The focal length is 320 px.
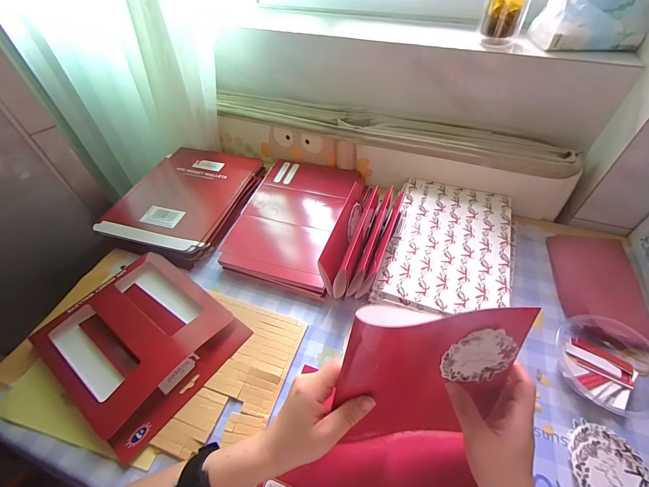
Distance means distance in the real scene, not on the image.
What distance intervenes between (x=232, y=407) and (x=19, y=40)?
100.7cm

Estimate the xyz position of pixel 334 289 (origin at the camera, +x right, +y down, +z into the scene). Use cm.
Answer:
(1.4, 6.5, 45.3)

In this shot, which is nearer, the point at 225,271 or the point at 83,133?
the point at 225,271

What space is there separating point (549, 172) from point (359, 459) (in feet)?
1.632

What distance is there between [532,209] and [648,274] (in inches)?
7.09

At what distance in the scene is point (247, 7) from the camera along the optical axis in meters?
0.623

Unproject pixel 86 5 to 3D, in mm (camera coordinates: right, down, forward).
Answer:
(-597, -597, 806)

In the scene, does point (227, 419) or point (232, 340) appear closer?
point (227, 419)

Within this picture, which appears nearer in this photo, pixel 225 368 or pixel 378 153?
pixel 225 368

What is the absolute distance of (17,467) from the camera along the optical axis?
2.443 feet

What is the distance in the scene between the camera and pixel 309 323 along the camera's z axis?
1.492 feet

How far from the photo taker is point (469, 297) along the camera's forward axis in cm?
43.4

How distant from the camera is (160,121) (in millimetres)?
675

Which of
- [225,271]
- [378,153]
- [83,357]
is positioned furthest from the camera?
[378,153]

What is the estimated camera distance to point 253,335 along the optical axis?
44.0 centimetres

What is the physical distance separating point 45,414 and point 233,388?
0.218m

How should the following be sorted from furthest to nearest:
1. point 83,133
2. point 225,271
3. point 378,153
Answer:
point 83,133 → point 378,153 → point 225,271

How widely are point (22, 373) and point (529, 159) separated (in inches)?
30.79

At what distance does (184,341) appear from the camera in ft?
1.358

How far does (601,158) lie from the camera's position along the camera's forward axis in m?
0.514

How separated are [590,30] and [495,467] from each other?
0.585 meters

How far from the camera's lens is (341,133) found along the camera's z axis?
1.942 ft

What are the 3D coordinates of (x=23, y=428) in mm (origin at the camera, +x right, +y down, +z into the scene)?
(-350, 215, 374)
